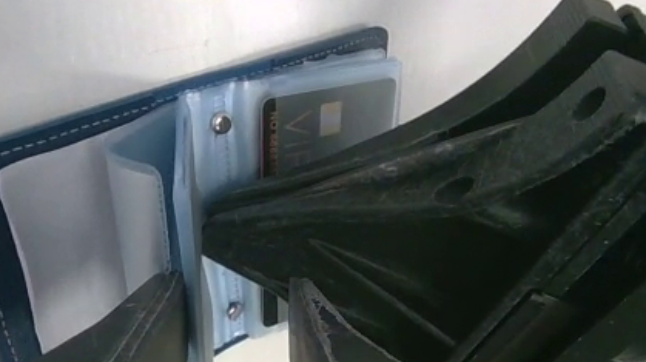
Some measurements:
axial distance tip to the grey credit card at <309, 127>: 6 cm
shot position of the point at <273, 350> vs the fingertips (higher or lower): lower
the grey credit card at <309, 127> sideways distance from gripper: right: 2 cm
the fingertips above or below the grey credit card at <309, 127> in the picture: below
